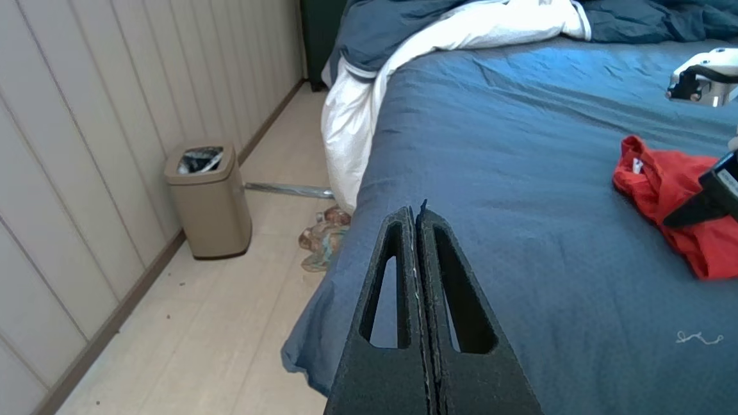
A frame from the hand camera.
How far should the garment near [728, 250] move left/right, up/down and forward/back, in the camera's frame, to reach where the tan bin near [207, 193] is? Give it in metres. left by 0.751, up by 0.127, forward by 0.700
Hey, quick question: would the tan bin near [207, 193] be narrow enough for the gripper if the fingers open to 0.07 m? No
